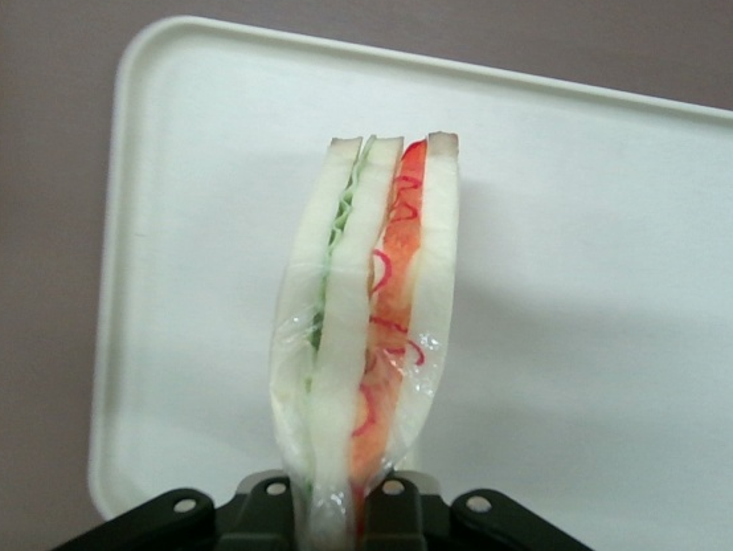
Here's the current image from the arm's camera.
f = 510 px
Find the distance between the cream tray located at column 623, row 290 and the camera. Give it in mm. around 242 mm
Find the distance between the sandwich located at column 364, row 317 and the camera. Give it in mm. around 139 mm
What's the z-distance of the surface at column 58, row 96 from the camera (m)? around 0.258 m
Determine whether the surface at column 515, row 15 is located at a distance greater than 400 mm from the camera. no
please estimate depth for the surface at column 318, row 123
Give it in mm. around 246 mm
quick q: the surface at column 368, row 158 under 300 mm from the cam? yes
